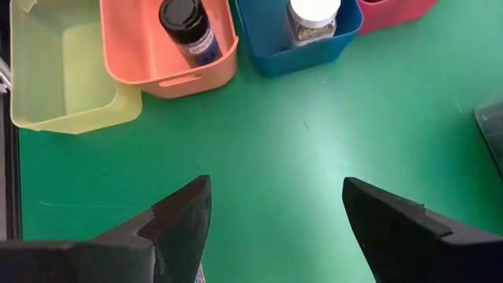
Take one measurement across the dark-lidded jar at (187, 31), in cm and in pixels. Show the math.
Actual span ~ 4.0 cm
Endpoints: (171, 38), (209, 22)
Span in pixels = sqrt((209 - 171)**2 + (38 - 22)**2) = 41 px
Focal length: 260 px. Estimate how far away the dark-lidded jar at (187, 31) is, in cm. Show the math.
Depth = focal length * actual span / span in pixels = 260 * 4.0 / 41 = 25.4 cm
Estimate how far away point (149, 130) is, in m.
0.336
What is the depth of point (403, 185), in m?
0.293
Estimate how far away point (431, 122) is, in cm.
30.4
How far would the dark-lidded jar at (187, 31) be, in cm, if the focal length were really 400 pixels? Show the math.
Depth = focal length * actual span / span in pixels = 400 * 4.0 / 41 = 39.0 cm
